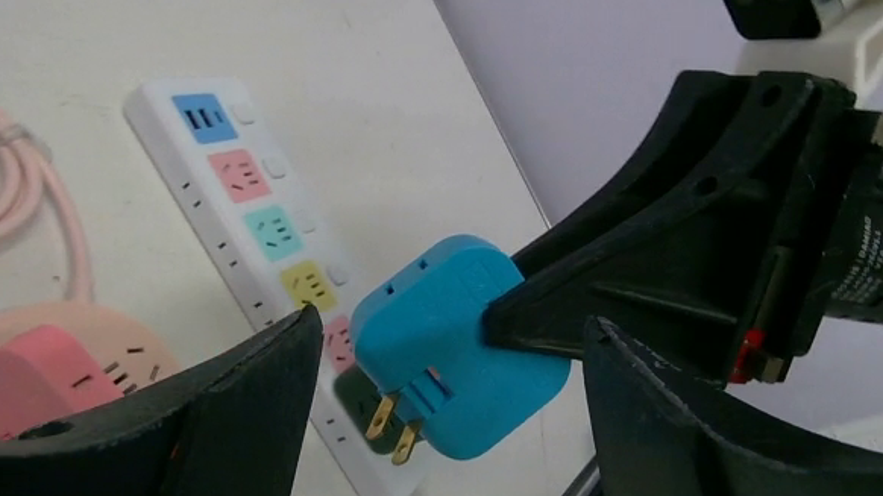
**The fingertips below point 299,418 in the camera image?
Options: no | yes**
no

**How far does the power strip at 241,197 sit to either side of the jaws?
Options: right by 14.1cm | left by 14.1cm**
left by 14.1cm

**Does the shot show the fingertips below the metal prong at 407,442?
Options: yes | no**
no

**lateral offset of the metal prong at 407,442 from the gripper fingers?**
Left by 1.6cm

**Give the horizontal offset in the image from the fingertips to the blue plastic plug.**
Right by 0.3cm

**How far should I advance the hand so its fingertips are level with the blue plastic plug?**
0.5cm

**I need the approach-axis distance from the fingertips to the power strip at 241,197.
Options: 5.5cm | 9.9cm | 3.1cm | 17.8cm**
17.8cm

